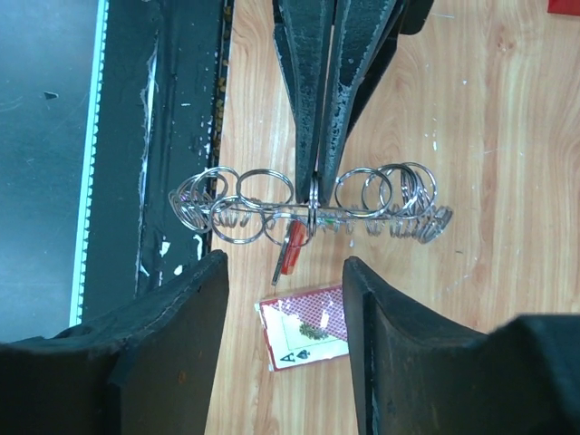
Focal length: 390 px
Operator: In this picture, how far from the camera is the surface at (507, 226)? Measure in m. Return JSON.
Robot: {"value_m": 0.368}
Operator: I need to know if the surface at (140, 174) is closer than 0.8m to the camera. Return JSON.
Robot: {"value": true}
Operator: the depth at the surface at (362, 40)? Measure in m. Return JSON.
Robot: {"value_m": 0.111}
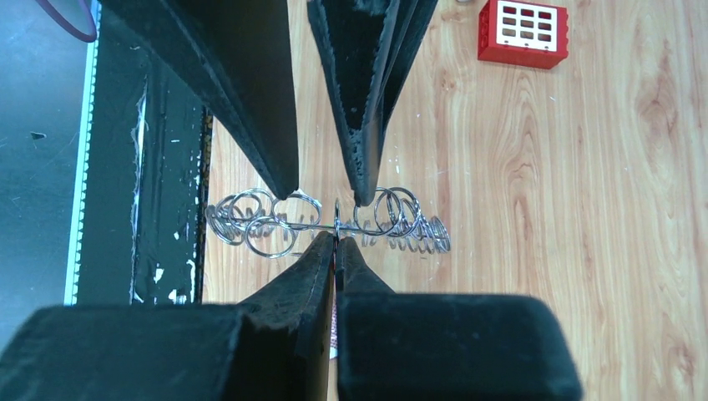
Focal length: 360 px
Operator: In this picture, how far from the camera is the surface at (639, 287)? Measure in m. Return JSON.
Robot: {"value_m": 0.424}
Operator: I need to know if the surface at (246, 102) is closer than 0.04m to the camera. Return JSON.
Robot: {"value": false}
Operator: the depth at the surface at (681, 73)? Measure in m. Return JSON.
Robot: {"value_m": 0.467}
